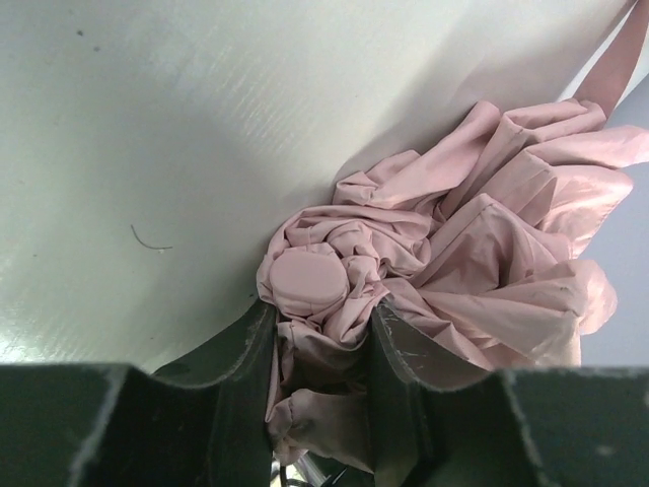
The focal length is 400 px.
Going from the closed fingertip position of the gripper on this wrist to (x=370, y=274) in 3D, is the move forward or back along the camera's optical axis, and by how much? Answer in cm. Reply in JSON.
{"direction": "back", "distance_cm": 2.9}

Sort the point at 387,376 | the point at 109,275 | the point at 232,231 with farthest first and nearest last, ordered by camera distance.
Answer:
the point at 232,231 → the point at 109,275 → the point at 387,376

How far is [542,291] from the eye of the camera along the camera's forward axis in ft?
0.46

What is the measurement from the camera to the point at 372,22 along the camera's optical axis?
0.302 ft

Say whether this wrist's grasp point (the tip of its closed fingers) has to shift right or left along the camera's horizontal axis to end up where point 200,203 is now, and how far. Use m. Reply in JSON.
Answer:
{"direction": "left", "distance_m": 0.027}

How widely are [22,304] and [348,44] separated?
0.09 metres

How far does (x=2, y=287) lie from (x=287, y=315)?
68mm

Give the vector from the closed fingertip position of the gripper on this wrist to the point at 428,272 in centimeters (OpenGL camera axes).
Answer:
(4.1, 0.5, -0.3)

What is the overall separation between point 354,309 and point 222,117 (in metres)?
0.06

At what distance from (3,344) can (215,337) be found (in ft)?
0.14

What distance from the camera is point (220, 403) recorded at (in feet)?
0.17

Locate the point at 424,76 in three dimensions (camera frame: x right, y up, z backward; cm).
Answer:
(3.1, 5.1, -12.4)

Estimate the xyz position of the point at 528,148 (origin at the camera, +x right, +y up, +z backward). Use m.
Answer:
(0.081, 0.037, -0.158)

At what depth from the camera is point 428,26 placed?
10.8 centimetres

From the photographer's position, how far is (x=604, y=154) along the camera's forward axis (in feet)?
0.55

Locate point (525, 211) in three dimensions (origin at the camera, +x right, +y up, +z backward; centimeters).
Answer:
(8.1, 1.2, -16.1)

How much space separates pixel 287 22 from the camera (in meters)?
0.08

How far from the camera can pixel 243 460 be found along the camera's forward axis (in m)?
0.07

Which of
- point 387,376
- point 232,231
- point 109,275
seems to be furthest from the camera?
point 232,231

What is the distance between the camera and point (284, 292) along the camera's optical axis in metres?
0.11

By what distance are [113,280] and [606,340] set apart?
31.01 inches

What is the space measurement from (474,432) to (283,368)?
7.8cm

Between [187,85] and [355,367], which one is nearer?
[187,85]

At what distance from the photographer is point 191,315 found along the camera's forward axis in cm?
12.2

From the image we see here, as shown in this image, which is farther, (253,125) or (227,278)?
(227,278)

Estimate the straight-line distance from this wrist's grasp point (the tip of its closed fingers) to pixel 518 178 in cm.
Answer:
9.0

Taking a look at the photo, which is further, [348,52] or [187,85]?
[348,52]
